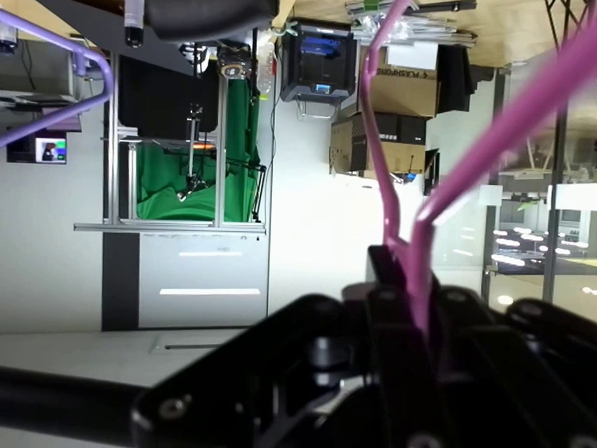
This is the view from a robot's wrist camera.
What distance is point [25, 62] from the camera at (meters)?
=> ~3.72 meters.
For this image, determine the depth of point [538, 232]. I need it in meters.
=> ~4.15 meters.
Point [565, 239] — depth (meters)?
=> ~3.91 meters.
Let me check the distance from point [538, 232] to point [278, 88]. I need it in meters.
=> ~2.72 meters.
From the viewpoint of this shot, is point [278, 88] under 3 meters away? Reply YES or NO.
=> NO.
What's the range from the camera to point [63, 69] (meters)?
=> ~3.71 meters.
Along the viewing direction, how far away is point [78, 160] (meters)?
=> ~3.92 meters.
